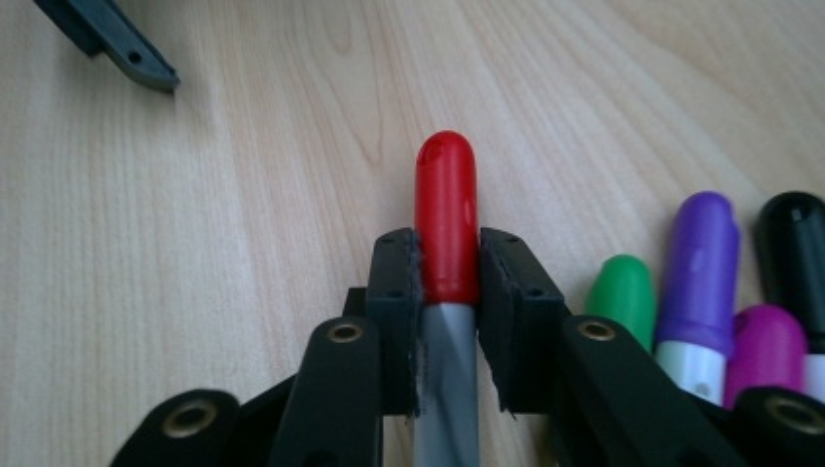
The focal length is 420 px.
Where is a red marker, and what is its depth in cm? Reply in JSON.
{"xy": [446, 213], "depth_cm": 9.4}
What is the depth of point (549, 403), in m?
0.072
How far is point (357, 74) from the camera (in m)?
0.147
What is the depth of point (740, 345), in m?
0.104
